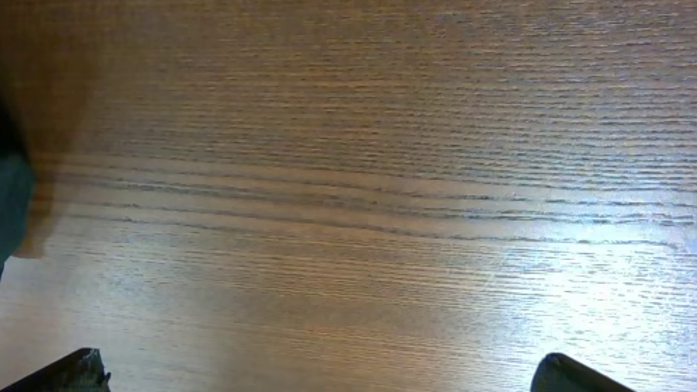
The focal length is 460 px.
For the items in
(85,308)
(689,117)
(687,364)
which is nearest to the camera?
(689,117)

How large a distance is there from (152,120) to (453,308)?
0.17 m

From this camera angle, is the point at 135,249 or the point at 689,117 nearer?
the point at 689,117

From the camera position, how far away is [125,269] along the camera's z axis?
0.809 feet

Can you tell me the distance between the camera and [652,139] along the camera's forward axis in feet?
0.58

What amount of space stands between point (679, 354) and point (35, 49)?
0.33 metres

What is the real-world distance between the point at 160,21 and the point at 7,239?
0.488 ft

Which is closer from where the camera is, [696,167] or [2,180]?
[696,167]

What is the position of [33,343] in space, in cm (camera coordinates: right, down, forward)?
(-21.3, 10.0, 29.0)

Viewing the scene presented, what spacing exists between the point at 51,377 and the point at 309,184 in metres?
0.14

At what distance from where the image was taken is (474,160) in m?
0.19

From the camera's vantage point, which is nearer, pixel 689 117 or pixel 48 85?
pixel 689 117

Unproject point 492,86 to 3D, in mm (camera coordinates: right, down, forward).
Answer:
(54, -41, 177)

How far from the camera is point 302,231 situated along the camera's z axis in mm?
218

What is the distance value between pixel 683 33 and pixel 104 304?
0.30m

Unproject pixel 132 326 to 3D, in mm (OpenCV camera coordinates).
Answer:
(-132, 80, 268)

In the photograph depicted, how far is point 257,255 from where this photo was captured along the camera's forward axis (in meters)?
0.23

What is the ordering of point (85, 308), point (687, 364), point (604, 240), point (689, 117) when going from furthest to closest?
point (85, 308) > point (687, 364) > point (604, 240) > point (689, 117)

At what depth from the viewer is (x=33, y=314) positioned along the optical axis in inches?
10.88

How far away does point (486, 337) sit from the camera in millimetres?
233

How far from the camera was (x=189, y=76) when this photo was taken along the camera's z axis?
7.50 inches

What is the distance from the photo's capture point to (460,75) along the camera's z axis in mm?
176
